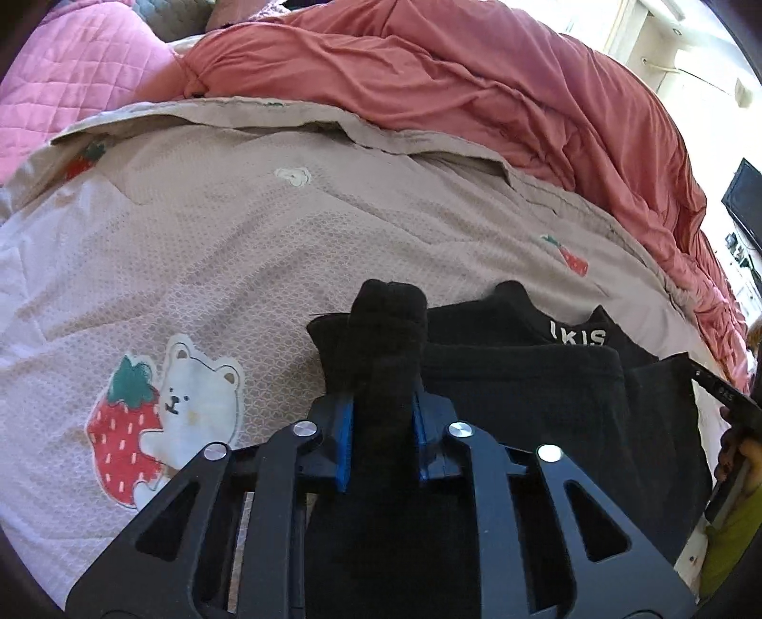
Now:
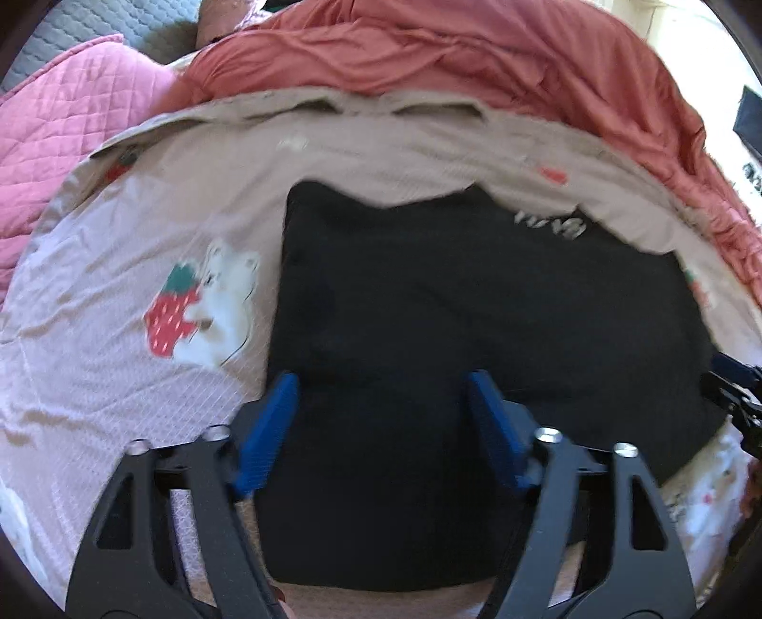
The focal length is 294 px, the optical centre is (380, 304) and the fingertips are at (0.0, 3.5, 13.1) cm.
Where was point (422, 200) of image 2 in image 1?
[461, 304]
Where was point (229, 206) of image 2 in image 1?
[204, 268]
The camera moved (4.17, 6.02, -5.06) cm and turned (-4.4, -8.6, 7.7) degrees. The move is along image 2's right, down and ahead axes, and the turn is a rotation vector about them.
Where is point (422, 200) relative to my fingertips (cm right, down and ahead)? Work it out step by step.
In image 1: (461, 304)
Lens distortion: small
Corrected for the turn = (461, 304) rotated by (4.4, 8.6, -7.7) degrees = (509, 266)
Parallax in x = 509 - 422 = 87 px
Pixels from centre = 509 - 380 = 129 px
Depth = (focal length * move right - pixels from centre * move ahead) / parallax = (294 * 4.17 - 129 * (-5.06)) / 87 = (1225.98 - (-652.74)) / 87 = 1878.72 / 87 = 21.6 cm
Right of the camera: about 3.3 cm
Down from the camera: about -8.1 cm
From the fingertips = (right, down, depth) - fingertips = (3.3, -8.1, 21.6) - (0.0, 3.5, 13.1) = (3.3, -11.6, 8.5) cm
Between the fingers? no
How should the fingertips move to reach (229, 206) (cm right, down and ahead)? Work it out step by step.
In image 1: (204, 268)
Lens distortion: too large to triangulate
Estimated depth: about 20.9 cm
Right of the camera: about -12.4 cm
Down from the camera: about -8.0 cm
From the fingertips = (right, down, depth) - fingertips = (-12.4, -8.0, 20.9) - (0.0, 3.5, 13.1) = (-12.4, -11.5, 7.8) cm
Between the fingers? no
